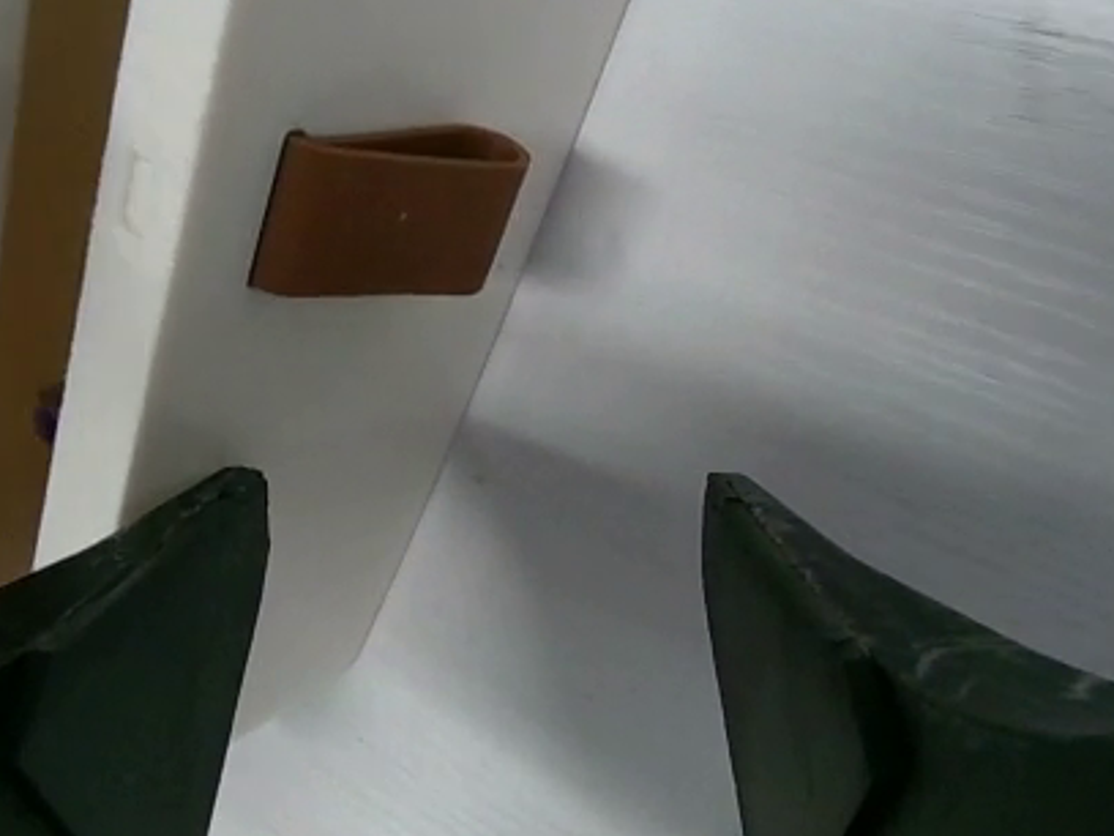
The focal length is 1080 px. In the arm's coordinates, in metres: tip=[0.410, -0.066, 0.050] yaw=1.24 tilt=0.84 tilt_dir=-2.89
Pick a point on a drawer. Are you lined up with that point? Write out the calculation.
Drawer: at (405, 12)
Where the gripper would land if it went straight down: (602, 434)
Offset right in the picture ~ 0.002 m
Offset up in the picture ~ 0.063 m
Picture right, in the arm's axes = (cos(yaw), sin(yaw)) = (cos(1.24), sin(1.24)) = (0.325, 0.946)
Picture up, in the arm's axes = (-sin(yaw), cos(yaw)) = (-0.946, 0.325)
Move = offset right * picture right + offset up * picture up = 0.002 * (0.325, 0.946) + 0.063 * (-0.946, 0.325) = (-0.059, 0.022) m
New position = tip + move = (0.410, -0.066) + (-0.059, 0.022) = (0.351, -0.044) m
Distance to move = sqrt((-0.059)**2 + 0.022**2) = 0.063 m
Lined up (within 0.02 m)? 0.063 >= 0.02, so no
